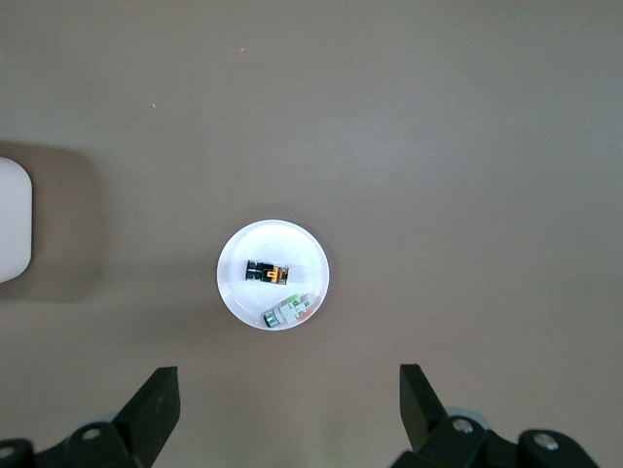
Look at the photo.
Q: how far away is the pink plate @ (238, 292) from the camera in this shot
1) 0.64 m 2) 0.26 m 3) 1.00 m 4) 0.41 m
A: 1)
Q: Does the point at (38, 99) sit beyond the 0.5 m mark from the camera?
1) Yes 2) No
A: 1)
Q: What's the range from the camera to the point at (313, 162)?
1) 1.10 m 2) 1.93 m 3) 3.41 m 4) 0.62 m
A: 4)
Q: Could you work out the distance between the point at (256, 328) and the pink plate @ (238, 292)?
1) 0.13 m 2) 0.04 m 3) 0.07 m
A: 3)
Q: What depth does the camera see the point at (495, 347) at?
1) 1.11 m 2) 0.24 m 3) 0.40 m 4) 0.66 m
A: 4)
Q: the point at (357, 256) further than 0.38 m from cam
1) No 2) Yes
A: 2)
Q: What distance is the point at (256, 328) from the camera at?
1) 1.37 m 2) 0.65 m
A: 2)
Q: Tell me how far into the scene the point at (377, 19) sits, measured from the camera.
1) 0.08 m 2) 0.31 m 3) 0.16 m 4) 0.60 m
A: 4)
